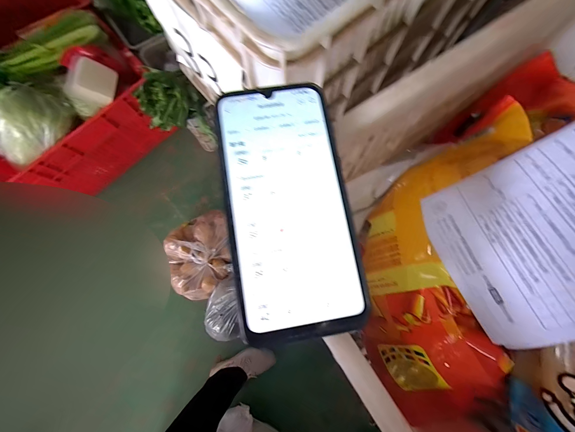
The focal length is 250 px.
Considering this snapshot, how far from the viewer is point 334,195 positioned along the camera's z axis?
0.15 m

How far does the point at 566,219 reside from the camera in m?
0.18

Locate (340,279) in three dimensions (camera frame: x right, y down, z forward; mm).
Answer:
(31, 37, 143)

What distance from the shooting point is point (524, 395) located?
20.3cm

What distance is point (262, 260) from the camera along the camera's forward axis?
14.3 cm

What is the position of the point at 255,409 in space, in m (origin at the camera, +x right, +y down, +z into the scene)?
(-0.143, 0.875, 1.118)

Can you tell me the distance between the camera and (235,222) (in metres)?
0.14

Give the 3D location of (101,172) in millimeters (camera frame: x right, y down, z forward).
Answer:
(-745, -174, 992)

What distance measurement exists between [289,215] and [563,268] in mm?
205

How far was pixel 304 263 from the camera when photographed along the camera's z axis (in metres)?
0.14

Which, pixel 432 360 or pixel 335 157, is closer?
pixel 335 157

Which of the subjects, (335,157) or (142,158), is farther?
(142,158)

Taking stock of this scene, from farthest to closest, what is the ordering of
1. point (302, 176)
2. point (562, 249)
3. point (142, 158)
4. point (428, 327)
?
point (142, 158) > point (428, 327) > point (562, 249) > point (302, 176)

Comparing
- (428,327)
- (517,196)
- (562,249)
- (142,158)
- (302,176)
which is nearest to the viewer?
(302,176)

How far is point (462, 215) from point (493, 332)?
0.10 m

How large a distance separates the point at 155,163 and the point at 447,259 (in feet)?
4.16

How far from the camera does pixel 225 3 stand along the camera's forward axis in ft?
0.61

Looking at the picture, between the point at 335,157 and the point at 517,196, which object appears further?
the point at 517,196

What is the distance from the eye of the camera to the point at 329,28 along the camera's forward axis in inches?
7.53

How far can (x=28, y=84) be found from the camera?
0.76 m

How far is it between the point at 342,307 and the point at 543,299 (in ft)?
0.55

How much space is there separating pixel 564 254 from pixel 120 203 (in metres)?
1.42

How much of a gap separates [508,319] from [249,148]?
242 millimetres
